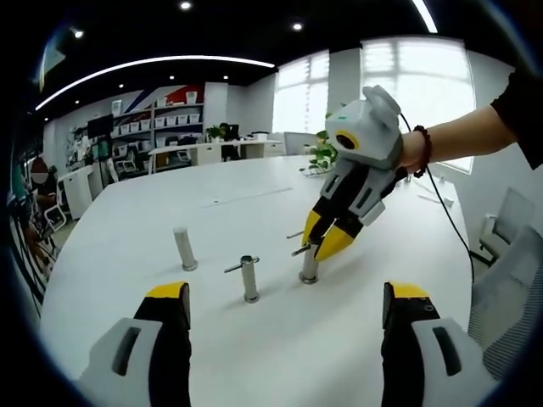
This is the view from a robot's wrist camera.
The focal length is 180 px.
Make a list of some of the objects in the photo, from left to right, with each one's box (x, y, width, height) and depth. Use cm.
- white storage bin: [141, 119, 9, 12]; 341.3 cm
- white storage bin: [165, 116, 11, 10]; 382.7 cm
- silver metal cylinder: [173, 227, 25, 44]; 20.4 cm
- white storage bin: [176, 114, 12, 11]; 401.4 cm
- white storage bin: [186, 92, 12, 12]; 395.8 cm
- green potted plant: [206, 125, 18, 17]; 307.5 cm
- silver metal cylinder: [240, 256, 20, 48]; 18.5 cm
- silver metal cylinder: [299, 243, 20, 41]; 21.8 cm
- green potted plant: [299, 130, 39, 45]; 77.8 cm

